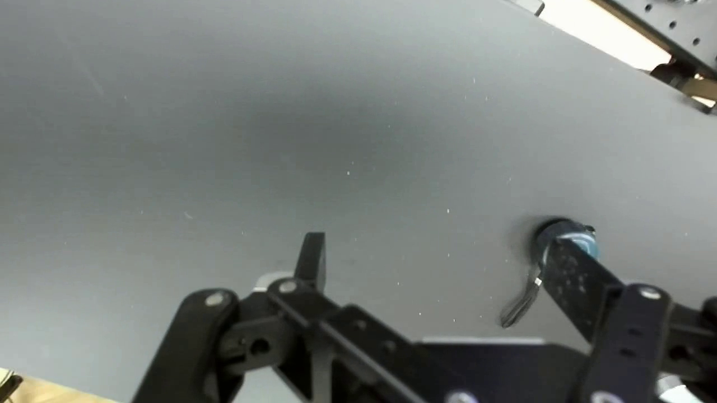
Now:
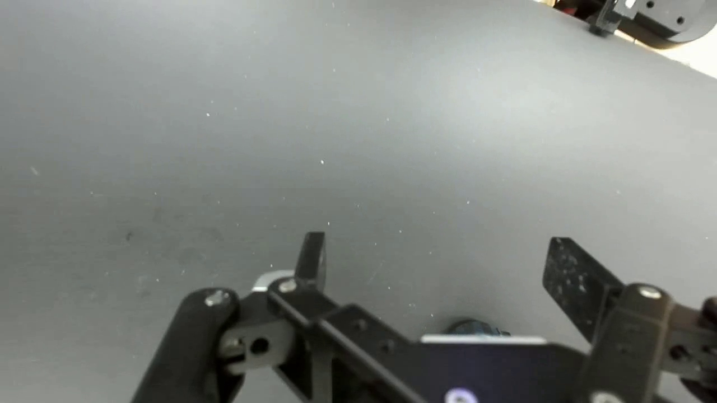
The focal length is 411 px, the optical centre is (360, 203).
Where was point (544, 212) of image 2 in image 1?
[625, 246]
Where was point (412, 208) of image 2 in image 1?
[520, 243]
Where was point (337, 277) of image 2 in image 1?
[452, 289]
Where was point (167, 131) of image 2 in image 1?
[313, 184]
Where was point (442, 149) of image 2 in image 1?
[553, 201]
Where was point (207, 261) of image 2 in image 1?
[347, 279]
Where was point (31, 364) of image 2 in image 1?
hidden
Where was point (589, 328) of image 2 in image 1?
on the gripper
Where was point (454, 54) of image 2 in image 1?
[580, 125]
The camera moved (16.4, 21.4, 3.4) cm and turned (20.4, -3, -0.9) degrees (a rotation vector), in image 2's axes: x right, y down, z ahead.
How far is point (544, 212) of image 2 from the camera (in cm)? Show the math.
Match in image 1: (625, 246)
Lens distortion: small
Corrected for the turn = (625, 246) rotated by (-20.4, 3, 0.9) degrees = (688, 417)
Shift in y = 417 − 212 = 205 px
Pixels from centre = 417 − 203 = 214 px
Depth = (focal length × move down − pixels from centre × move ahead) / shift = (411 × 21.4 − 214 × 3.4) / 205 = (8795.4 − 727.6) / 205 = 8067.8 / 205 = 39.4 cm
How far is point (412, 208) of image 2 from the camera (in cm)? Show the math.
Match in image 1: (520, 243)
Lens distortion: small
Corrected for the turn = (520, 243) rotated by (-20.4, 3, 0.9) degrees = (563, 409)
Shift in y = 409 − 208 = 201 px
Pixels from centre = 409 − 203 = 206 px
Depth = (focal length × move down − pixels from centre × move ahead) / shift = (411 × 21.4 − 206 × 3.4) / 201 = (8795.4 − 700.4) / 201 = 8095 / 201 = 40.3 cm
